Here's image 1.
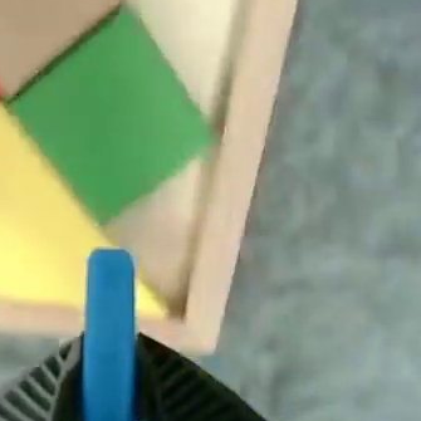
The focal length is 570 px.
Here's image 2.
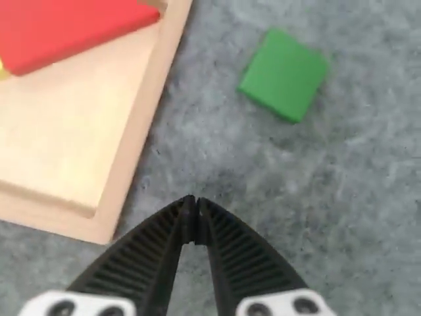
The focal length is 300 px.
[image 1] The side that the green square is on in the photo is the left.
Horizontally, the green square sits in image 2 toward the right.
